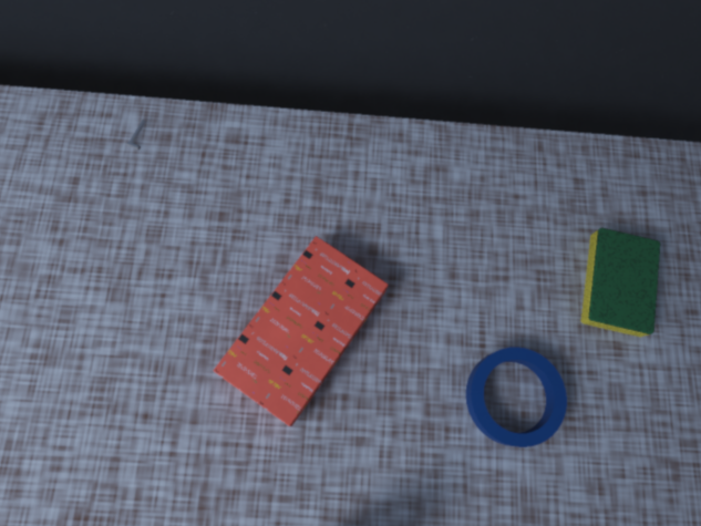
I'd like the distance from the camera to point (x=264, y=389).
55.2 cm
Looking at this photo, what's the depth of the sponge at (x=621, y=282)?
60.7 cm
Note to self: check how much farther point (x=137, y=69) is from the camera than point (x=327, y=267).
28.3 cm
For the log: distance between point (x=137, y=69) and the sponge at (x=621, y=282)?
77.1 cm
How far away does the box at (x=301, y=330) sit from the point where this was shot?
57.0 cm
which is nearer, point (x=240, y=50) or point (x=398, y=371)
point (x=398, y=371)
Along the viewing direction, how far away is point (x=546, y=416)?
57.5 cm
